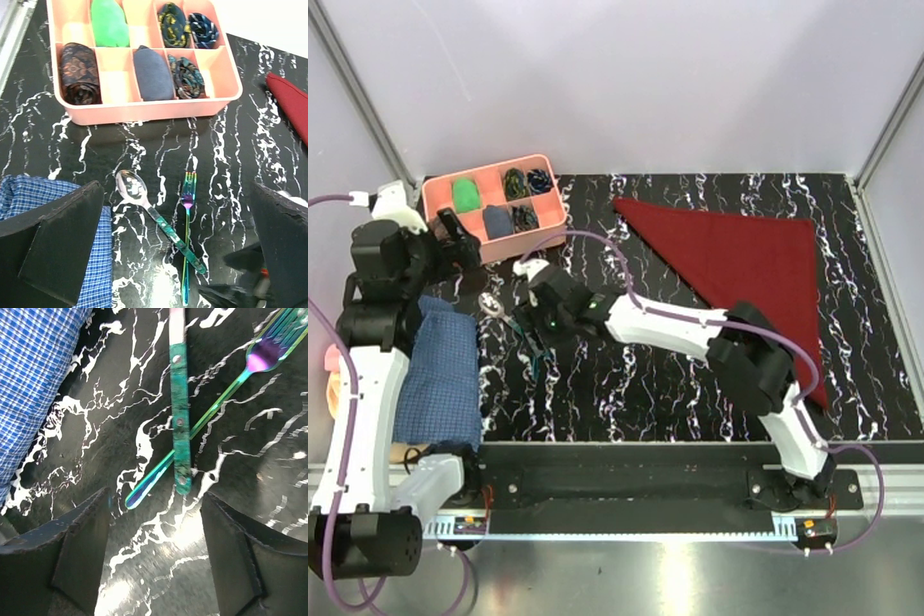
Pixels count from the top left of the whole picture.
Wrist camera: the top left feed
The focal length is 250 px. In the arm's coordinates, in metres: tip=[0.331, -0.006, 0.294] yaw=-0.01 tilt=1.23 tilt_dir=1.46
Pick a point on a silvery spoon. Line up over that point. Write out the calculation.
Silvery spoon: pixel (132, 186)
Spot straight below the gripper: (132, 225)
Gap right in the picture ≈ -0.006 m
Gap up in the picture ≈ 0.058 m
Picture right, in the arm's axes = (cos(yaw), sin(yaw)) = (cos(-0.01), sin(-0.01)) = (1.000, -0.010)
Picture up, in the arm's axes = (-sin(yaw), cos(yaw)) = (0.010, 1.000)
Move = gap right · picture right + gap up · picture up = -0.006 · (1.000, -0.010) + 0.058 · (0.010, 1.000) = (-0.005, 0.058) m
Goal = tip + move = (0.331, -0.006) + (-0.005, 0.058) = (0.326, 0.052) m
Length of the move = √((-0.005)² + 0.058²) = 0.058 m
Lined up before moving (within 0.02 m)? 0.058 ≥ 0.02, so no
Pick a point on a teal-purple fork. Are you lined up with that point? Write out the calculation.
Teal-purple fork: pixel (189, 193)
Spot straight below the gripper: (132, 225)
Gap right in the picture ≈ 0.095 m
Gap up in the picture ≈ 0.058 m
Picture right, in the arm's axes = (cos(yaw), sin(yaw)) = (cos(-0.01), sin(-0.01)) = (1.000, -0.010)
Picture up, in the arm's axes = (-sin(yaw), cos(yaw)) = (0.010, 1.000)
Move = gap right · picture right + gap up · picture up = 0.095 · (1.000, -0.010) + 0.058 · (0.010, 1.000) = (0.096, 0.057) m
Goal = tip + move = (0.331, -0.006) + (0.096, 0.057) = (0.427, 0.051) m
Length of the move = √(0.096² + 0.057²) = 0.112 m
Lined up (within 0.02 m)? 0.112 ≥ 0.02, so no
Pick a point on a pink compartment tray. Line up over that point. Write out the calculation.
Pink compartment tray: pixel (155, 112)
Spot straight below the gripper: (132, 225)
Gap right in the picture ≈ 0.021 m
Gap up in the picture ≈ 0.186 m
Picture right, in the arm's axes = (cos(yaw), sin(yaw)) = (cos(-0.01), sin(-0.01)) = (1.000, -0.010)
Picture up, in the arm's axes = (-sin(yaw), cos(yaw)) = (0.010, 1.000)
Move = gap right · picture right + gap up · picture up = 0.021 · (1.000, -0.010) + 0.186 · (0.010, 1.000) = (0.023, 0.186) m
Goal = tip + move = (0.331, -0.006) + (0.023, 0.186) = (0.354, 0.180) m
Length of the move = √(0.023² + 0.186²) = 0.187 m
Lined up before moving (within 0.02 m)? 0.187 ≥ 0.02, so no
